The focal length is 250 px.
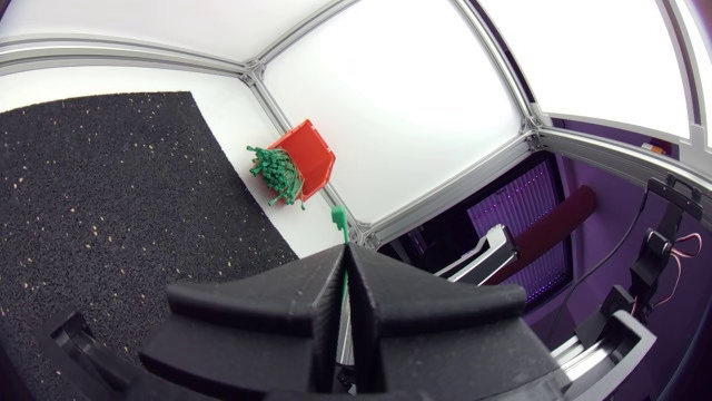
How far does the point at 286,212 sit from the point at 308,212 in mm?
115

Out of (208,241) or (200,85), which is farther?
(200,85)

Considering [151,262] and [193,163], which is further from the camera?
[193,163]

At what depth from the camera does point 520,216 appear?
2472 mm

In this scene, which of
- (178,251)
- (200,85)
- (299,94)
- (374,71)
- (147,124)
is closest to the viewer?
(178,251)

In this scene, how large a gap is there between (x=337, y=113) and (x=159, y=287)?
711 mm

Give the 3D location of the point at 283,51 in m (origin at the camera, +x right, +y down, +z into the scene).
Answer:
(-0.212, -0.442, 0.761)

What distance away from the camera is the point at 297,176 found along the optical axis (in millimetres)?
583

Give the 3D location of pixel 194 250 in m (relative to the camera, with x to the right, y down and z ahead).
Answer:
(-0.205, 0.093, 0.290)

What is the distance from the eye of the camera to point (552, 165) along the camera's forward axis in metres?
2.11

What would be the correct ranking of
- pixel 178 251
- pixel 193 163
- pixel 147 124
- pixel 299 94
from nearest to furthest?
pixel 178 251, pixel 147 124, pixel 193 163, pixel 299 94

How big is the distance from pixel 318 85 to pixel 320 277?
80.3cm

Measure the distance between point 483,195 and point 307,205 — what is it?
232.0 centimetres

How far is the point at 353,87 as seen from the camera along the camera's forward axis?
0.77m

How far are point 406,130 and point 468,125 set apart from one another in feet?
0.71

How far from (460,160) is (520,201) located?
2.33 m

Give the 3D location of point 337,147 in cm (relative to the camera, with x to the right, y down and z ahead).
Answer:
(-2.6, -11.4, 83.7)

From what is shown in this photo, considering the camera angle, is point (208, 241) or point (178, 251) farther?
point (208, 241)

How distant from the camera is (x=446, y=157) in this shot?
0.80m

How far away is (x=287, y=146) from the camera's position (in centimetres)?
71.2

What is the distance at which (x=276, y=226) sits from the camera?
1.699 ft

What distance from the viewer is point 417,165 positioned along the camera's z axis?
819 mm

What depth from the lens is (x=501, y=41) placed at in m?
0.66
